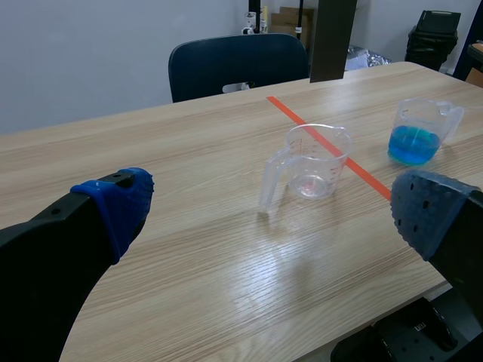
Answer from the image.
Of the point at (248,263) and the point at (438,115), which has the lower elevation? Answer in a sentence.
The one that's lower is the point at (248,263).
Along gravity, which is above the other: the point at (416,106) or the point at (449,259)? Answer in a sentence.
The one that's higher is the point at (449,259).
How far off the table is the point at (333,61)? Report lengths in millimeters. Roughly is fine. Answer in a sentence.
Measured up from the table, the point at (333,61) is at 230 mm.
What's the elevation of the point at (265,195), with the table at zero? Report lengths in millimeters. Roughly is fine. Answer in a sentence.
The point at (265,195) is 25 mm above the table.
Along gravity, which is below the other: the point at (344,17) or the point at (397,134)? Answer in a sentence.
Of the point at (344,17) and the point at (397,134), the point at (397,134) is lower.
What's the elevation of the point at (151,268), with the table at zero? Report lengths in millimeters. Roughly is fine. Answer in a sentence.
Measured up from the table, the point at (151,268) is at 0 mm.
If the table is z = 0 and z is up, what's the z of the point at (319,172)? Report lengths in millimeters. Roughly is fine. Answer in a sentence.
Measured up from the table, the point at (319,172) is at 61 mm.
